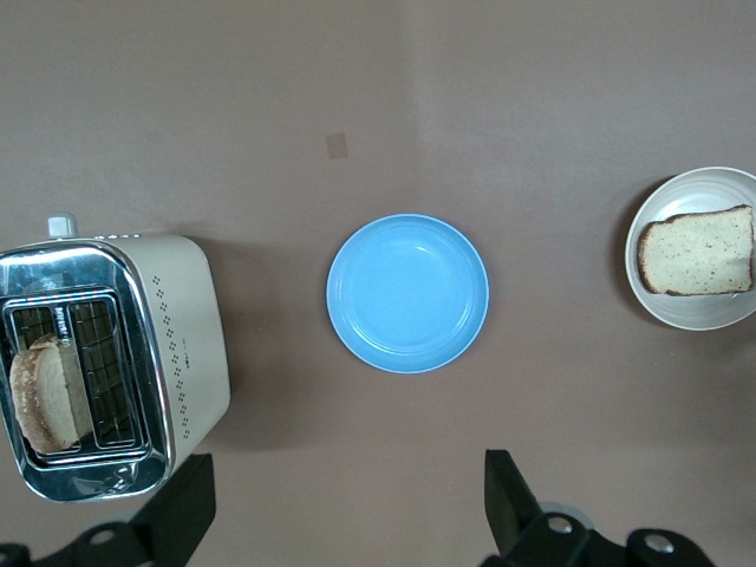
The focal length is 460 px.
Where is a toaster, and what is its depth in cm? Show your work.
Position in the image: (177, 343)
Endpoints: (115, 236), (115, 499)
Apparent size = 499 - 236 = 263 px
Actual size ~ 25.2 cm
Depth = focal length * actual size / apparent size = 460 * 25.2 / 263 = 44.1 cm
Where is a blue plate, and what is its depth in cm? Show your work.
Position in the image: (408, 294)
Endpoints: (350, 350), (465, 236)
Apparent size = sqrt((465 - 350)**2 + (350 - 236)**2) = 162 px
Actual size ~ 20.1 cm
Depth = focal length * actual size / apparent size = 460 * 20.1 / 162 = 57.1 cm
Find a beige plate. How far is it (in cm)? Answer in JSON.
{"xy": [697, 313], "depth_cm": 57.2}
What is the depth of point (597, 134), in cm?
55.6
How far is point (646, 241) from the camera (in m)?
0.56
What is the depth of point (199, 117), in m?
0.56
